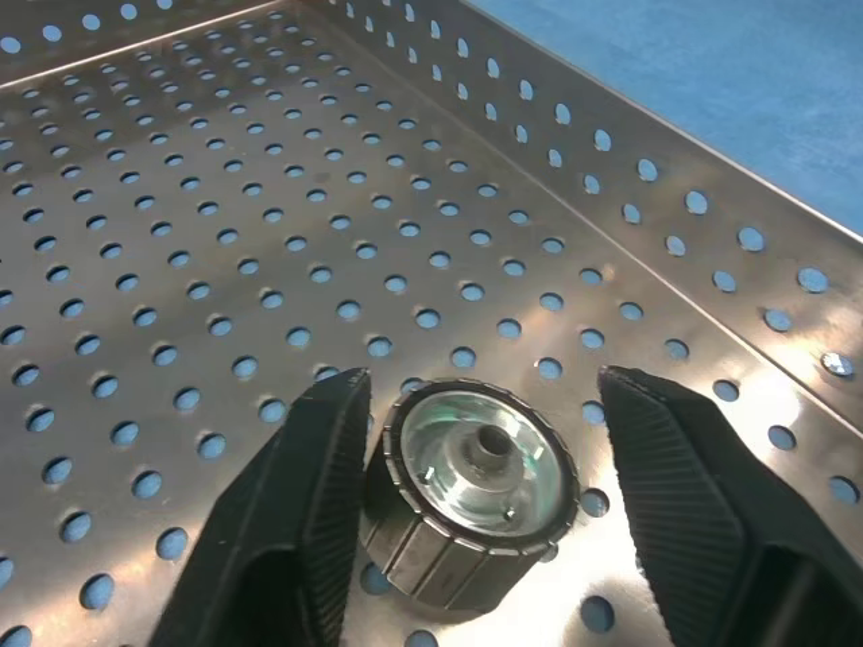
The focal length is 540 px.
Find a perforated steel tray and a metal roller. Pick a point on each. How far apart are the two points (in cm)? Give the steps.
Perforated steel tray: pixel (271, 196), depth ~ 18.9 cm
Metal roller: pixel (472, 485), depth ~ 9.6 cm
Gap in the image plane ~ 9.7 cm
Depth gap = 18.9 - 9.6 = 9.3 cm
Total distance = sqrt(gap in the image plane**2 + depth gap**2) = sqrt(9.7**2 + 9.3**2) = 13.4 cm
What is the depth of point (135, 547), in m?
0.118
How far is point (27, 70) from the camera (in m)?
0.225
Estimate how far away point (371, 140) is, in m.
0.211
